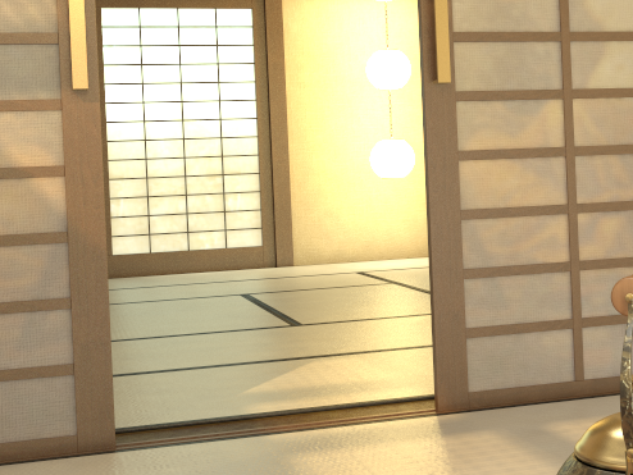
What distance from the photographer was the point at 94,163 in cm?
318

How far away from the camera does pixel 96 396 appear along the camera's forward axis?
3.21 metres

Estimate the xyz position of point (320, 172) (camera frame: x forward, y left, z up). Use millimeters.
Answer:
(9484, -40, 545)

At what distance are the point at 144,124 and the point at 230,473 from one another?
657cm

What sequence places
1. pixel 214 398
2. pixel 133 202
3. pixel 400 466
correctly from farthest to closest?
pixel 133 202 → pixel 214 398 → pixel 400 466

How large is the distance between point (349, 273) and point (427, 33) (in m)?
5.12

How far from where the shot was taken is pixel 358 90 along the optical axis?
9.52 metres

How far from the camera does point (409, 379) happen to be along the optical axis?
398 cm

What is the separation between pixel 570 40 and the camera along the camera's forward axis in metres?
3.48

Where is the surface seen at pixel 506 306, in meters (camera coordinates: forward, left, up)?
(3.47, -0.59, -0.21)

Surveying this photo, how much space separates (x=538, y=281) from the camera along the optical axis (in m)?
3.49

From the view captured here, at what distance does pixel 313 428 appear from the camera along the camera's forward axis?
331cm

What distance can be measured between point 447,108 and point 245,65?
6092 mm

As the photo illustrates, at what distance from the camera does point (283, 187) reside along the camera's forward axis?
30.7 feet

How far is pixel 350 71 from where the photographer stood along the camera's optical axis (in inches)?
374

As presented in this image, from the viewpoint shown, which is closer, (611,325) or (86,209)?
(86,209)

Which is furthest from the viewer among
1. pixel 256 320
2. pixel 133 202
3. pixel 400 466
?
pixel 133 202

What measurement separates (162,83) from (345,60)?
1515 mm

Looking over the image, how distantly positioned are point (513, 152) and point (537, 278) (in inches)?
15.7

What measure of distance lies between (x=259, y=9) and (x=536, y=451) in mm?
6942

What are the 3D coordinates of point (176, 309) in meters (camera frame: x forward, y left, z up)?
(6.63, 0.79, -0.41)

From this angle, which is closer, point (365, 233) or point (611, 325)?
point (611, 325)

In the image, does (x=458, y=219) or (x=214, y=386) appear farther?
(x=214, y=386)
